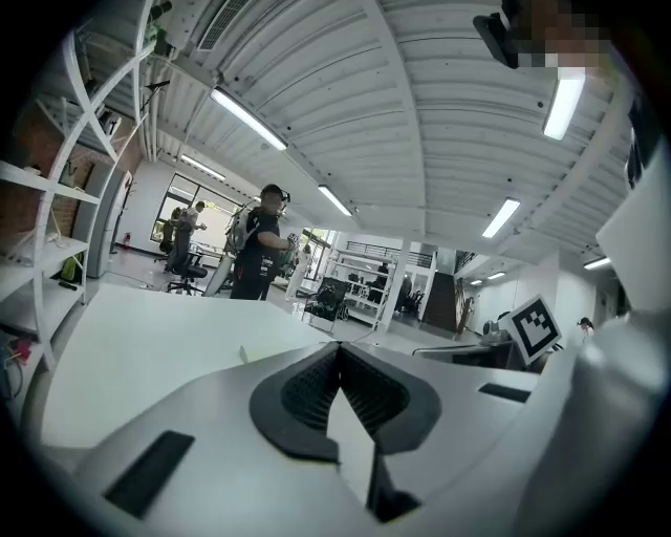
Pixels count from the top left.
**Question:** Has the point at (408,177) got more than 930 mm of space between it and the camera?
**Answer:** yes

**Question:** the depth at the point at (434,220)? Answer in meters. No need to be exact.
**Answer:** Around 3.32 m.

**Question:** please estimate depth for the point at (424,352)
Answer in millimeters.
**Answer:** Its depth is about 177 mm.

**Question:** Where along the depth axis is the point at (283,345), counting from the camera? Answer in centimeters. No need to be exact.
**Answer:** Roughly 49 cm.

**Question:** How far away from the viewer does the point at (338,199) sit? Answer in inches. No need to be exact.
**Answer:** Maybe 121 in.

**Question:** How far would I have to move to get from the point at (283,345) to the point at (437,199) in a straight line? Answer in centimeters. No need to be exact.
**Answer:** Just about 330 cm.

